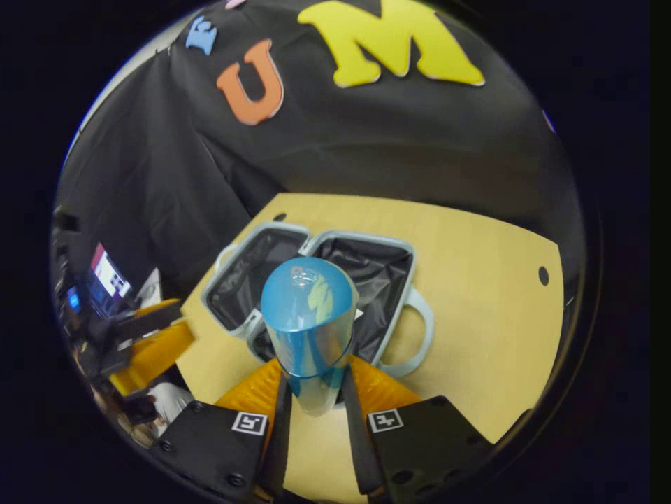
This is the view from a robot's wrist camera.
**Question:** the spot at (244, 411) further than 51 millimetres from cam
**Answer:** yes

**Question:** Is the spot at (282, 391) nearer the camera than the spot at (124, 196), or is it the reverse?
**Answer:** spot at (282, 391)

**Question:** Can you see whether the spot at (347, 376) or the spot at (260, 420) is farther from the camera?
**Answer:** spot at (347, 376)

